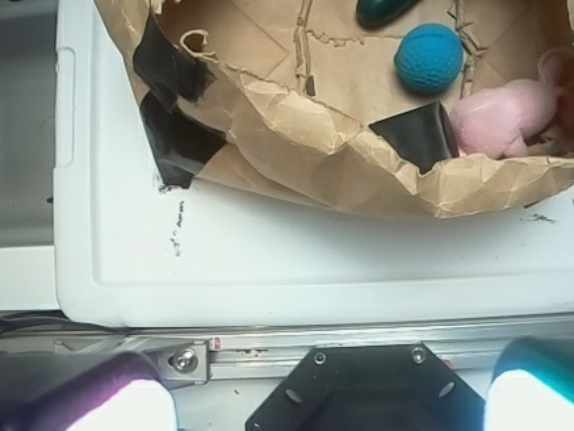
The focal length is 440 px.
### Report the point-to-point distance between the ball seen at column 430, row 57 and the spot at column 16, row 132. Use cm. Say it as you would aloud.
twenty-nine centimetres

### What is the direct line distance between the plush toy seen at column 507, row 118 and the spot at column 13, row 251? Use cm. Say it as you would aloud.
thirty-four centimetres

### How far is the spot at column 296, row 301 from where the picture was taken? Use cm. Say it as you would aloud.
twenty-eight centimetres

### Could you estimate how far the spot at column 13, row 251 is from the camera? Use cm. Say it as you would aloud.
thirty-one centimetres

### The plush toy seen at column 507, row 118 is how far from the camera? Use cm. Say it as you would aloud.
twenty-four centimetres

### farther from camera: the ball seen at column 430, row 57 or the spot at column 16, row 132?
the spot at column 16, row 132

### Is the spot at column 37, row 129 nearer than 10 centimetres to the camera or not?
no

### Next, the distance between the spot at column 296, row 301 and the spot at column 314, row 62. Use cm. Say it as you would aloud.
sixteen centimetres

